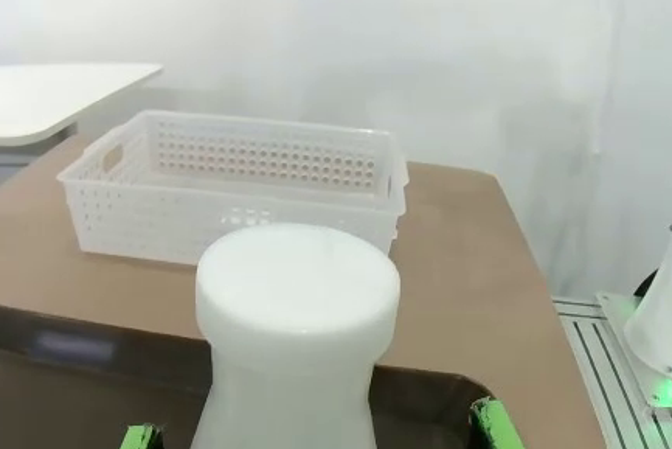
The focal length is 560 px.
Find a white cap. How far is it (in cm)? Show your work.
Position in the image: (300, 299)
Opposite edges: (198, 291), (397, 304)
Size in pixels = √((397 − 198)² + (304 − 291)²) = 199 px
Real size ≈ 4.4 cm
Depth = focal length × real size ÷ size in pixels = 560 × 4.4 ÷ 199 = 12.4 cm
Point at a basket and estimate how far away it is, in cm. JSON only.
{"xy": [289, 174], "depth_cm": 61.5}
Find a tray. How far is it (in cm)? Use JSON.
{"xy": [51, 389], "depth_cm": 32.9}
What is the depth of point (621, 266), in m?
1.438
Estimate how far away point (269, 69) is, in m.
1.467
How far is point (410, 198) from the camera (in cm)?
61.6
